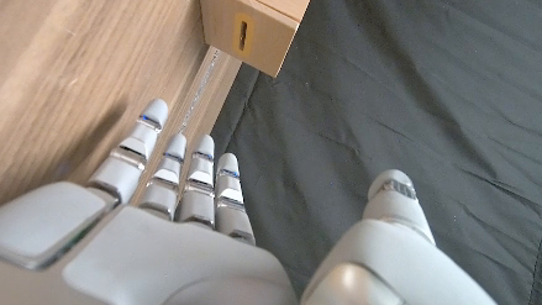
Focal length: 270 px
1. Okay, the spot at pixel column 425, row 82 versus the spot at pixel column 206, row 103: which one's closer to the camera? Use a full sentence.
Measured from the camera, the closer of the spot at pixel column 425, row 82 and the spot at pixel column 206, row 103 is the spot at pixel column 206, row 103.
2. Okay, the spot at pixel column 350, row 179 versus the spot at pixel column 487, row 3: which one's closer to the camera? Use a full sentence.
Measured from the camera, the closer of the spot at pixel column 350, row 179 and the spot at pixel column 487, row 3 is the spot at pixel column 350, row 179.
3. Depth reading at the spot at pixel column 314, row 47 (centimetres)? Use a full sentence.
Looking through the camera, the spot at pixel column 314, row 47 is about 74.0 centimetres away.
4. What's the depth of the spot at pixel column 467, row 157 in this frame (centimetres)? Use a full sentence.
The range from the camera to the spot at pixel column 467, row 157 is 75.8 centimetres.
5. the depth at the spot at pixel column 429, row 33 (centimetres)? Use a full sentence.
From the look of it, the spot at pixel column 429, row 33 is 81.1 centimetres from the camera.
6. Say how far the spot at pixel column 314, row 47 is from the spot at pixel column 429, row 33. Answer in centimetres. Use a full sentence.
As the crow flies, the spot at pixel column 314, row 47 to the spot at pixel column 429, row 33 is 32.0 centimetres.
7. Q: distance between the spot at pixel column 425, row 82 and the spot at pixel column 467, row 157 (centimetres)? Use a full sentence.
The direct distance between the spot at pixel column 425, row 82 and the spot at pixel column 467, row 157 works out to 20.1 centimetres.
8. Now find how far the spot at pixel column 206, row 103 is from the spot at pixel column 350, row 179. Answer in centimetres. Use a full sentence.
The real-world distance between the spot at pixel column 350, row 179 and the spot at pixel column 206, row 103 is approximately 39.9 centimetres.
